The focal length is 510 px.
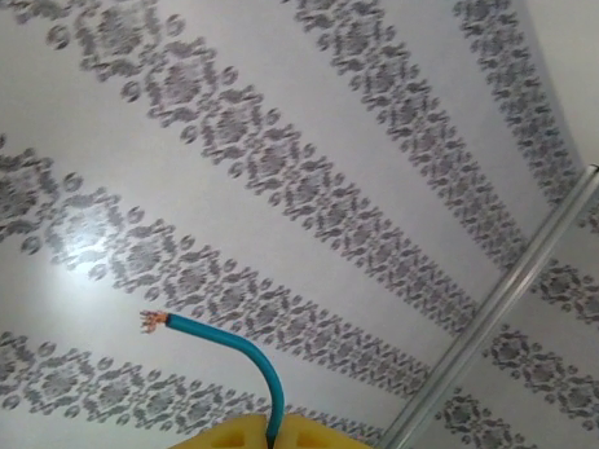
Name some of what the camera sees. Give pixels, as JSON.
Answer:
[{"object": "teal-blue wire", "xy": [249, 350]}]

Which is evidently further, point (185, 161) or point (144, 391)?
point (144, 391)

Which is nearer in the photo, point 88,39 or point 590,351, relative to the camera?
point 88,39

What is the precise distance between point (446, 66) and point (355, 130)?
136mm

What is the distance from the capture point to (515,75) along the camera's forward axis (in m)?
0.66

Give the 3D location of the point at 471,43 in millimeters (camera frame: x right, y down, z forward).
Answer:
(188, -198, 582)

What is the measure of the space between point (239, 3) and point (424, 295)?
51.0 cm

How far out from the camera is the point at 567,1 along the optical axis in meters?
0.58

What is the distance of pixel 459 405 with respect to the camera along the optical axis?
85.7 centimetres

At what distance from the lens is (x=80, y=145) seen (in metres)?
0.35

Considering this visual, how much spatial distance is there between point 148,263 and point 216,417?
0.806 ft

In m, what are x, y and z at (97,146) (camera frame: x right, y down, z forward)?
(-0.146, -0.056, 0.363)

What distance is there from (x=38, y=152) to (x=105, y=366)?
211mm

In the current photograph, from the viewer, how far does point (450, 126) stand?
620 mm

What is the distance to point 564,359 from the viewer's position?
80.4cm

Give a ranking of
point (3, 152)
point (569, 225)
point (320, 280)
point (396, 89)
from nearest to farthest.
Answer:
point (3, 152)
point (396, 89)
point (320, 280)
point (569, 225)

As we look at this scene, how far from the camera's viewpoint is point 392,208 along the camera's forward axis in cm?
61.8

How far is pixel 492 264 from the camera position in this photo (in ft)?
2.78
